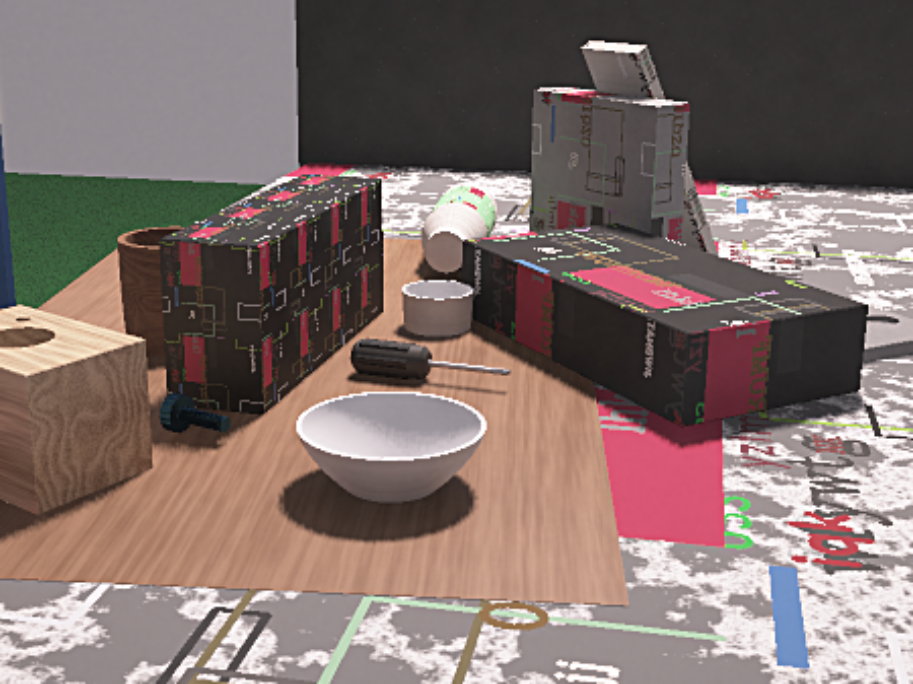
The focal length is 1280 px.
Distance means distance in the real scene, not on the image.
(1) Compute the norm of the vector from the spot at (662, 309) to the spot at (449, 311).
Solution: 0.159 m
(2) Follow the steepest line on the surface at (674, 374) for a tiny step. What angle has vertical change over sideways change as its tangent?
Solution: 90 degrees
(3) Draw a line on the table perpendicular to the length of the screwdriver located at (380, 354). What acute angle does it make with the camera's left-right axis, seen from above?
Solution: 73 degrees
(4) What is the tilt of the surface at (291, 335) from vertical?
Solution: 0 degrees
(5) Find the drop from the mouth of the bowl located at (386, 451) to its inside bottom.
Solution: 0.026 m
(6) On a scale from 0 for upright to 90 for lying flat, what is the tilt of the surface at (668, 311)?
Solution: 89 degrees
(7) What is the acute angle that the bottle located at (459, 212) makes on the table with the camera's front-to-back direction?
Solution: 7 degrees
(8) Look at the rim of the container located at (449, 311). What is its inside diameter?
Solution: 0.042 m
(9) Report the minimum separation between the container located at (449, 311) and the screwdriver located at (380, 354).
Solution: 0.068 m
